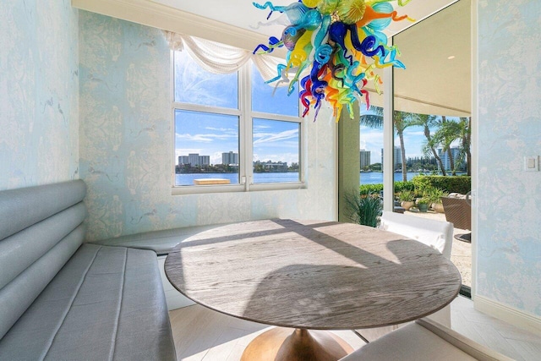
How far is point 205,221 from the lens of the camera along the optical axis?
2803mm

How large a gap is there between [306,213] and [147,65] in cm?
250

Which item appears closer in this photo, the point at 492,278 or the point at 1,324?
the point at 1,324

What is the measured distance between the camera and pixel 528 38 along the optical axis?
1.71 metres

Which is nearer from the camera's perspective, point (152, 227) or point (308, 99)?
point (308, 99)

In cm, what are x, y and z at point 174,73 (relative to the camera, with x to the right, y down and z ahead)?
(-102, -114, 272)

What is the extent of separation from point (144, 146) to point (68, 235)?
1049 millimetres

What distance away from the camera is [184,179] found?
9.14 feet

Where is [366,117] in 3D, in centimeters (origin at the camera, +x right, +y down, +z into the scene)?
(130, -85, 345)

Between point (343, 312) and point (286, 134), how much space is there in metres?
2.93

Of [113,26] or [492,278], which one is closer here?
[492,278]

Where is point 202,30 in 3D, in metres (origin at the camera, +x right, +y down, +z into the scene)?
(-0.65, -1.43, 2.42)

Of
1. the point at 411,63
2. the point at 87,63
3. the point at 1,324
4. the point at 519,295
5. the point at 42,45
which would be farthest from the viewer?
the point at 411,63

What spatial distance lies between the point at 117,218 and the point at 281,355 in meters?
1.87

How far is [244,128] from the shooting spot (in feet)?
10.1

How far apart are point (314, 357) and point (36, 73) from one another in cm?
214

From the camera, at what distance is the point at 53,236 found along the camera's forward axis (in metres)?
1.36

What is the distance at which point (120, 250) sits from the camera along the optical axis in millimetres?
1942

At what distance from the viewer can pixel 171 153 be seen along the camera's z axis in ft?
8.61

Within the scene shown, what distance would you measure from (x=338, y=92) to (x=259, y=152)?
1880 mm

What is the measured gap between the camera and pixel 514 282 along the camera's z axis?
1.80 metres

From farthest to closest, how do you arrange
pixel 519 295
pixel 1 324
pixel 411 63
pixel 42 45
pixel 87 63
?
pixel 411 63 > pixel 87 63 > pixel 519 295 > pixel 42 45 > pixel 1 324

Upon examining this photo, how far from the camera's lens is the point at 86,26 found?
2.22m
